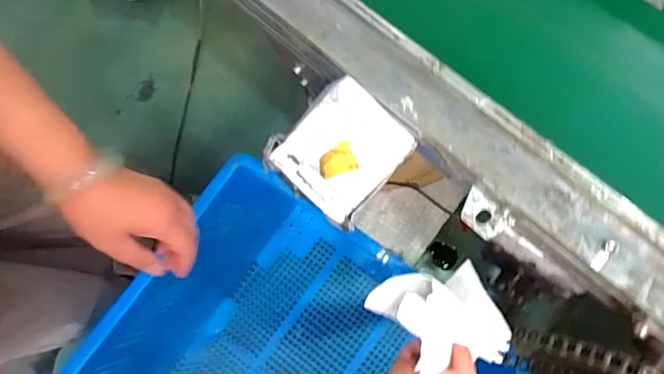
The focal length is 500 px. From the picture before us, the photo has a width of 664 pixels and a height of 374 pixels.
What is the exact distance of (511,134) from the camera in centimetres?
37.1

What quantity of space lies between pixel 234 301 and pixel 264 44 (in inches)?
27.50

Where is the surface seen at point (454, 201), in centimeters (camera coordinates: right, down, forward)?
(28.9, 3.3, 114.5)

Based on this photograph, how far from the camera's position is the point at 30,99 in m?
0.42

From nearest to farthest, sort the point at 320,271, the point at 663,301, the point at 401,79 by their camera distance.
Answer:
the point at 663,301
the point at 401,79
the point at 320,271

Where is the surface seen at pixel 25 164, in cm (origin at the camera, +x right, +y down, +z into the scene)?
(-23.9, -2.0, 42.1)

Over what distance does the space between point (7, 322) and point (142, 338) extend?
289mm

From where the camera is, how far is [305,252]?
128.7 cm

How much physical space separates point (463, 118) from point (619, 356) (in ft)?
0.76

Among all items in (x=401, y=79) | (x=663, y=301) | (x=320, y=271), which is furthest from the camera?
(x=320, y=271)

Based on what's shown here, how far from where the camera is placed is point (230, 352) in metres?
1.25

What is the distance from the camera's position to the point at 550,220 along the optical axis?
1.288ft

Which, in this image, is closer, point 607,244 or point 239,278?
point 607,244

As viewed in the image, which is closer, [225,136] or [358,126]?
[358,126]

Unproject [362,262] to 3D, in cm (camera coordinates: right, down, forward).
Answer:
(8.0, 18.7, 124.6)

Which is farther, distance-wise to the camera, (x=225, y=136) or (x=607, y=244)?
(x=225, y=136)

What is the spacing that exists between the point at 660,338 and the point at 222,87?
1.21m

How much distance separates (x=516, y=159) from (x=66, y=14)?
1.38 metres

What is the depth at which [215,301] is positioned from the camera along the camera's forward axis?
4.131 ft

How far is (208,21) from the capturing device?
1438mm

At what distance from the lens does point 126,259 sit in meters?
0.48

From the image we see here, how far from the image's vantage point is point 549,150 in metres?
0.36

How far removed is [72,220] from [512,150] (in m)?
0.38
